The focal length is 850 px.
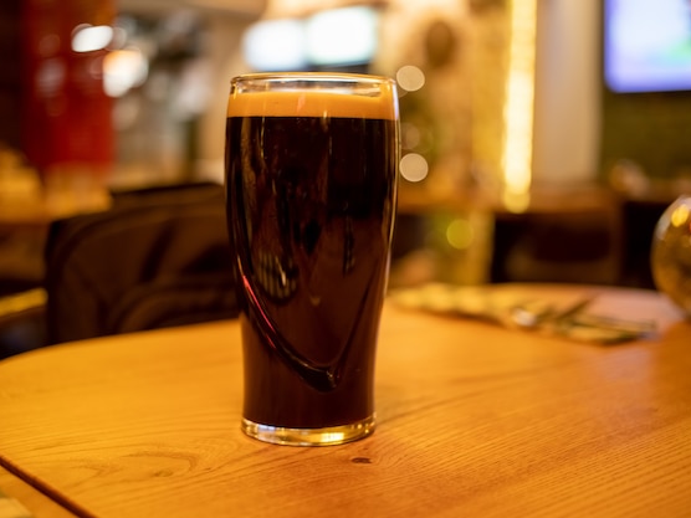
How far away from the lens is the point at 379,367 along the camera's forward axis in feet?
2.40

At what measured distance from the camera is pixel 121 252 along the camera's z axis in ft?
3.53

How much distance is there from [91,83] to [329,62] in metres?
2.91

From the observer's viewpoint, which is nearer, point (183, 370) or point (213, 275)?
point (183, 370)

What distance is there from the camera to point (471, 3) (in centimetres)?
578

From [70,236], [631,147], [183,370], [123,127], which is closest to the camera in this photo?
[183,370]

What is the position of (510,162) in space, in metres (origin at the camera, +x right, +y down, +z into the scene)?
(1.05, -0.62, 5.45)

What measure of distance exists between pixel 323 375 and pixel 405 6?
6.19 meters

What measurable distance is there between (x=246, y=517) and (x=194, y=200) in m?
0.84

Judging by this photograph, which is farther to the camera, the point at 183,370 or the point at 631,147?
the point at 631,147

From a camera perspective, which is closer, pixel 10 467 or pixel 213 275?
pixel 10 467

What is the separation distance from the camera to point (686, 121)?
4.38m

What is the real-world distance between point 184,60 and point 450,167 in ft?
18.0

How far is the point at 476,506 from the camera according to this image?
0.42m

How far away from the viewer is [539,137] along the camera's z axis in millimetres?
5231

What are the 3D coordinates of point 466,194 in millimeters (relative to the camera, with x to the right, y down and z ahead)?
(550, -294, 3869)

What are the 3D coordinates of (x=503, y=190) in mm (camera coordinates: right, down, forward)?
(827, -357, 4450)

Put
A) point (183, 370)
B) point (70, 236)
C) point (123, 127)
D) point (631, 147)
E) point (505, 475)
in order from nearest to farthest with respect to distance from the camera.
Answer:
1. point (505, 475)
2. point (183, 370)
3. point (70, 236)
4. point (631, 147)
5. point (123, 127)

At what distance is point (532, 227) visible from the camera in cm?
312

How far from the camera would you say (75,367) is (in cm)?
70

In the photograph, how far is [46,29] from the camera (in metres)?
4.83

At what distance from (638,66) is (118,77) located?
7.06 meters

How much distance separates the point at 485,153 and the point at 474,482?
5.41 meters
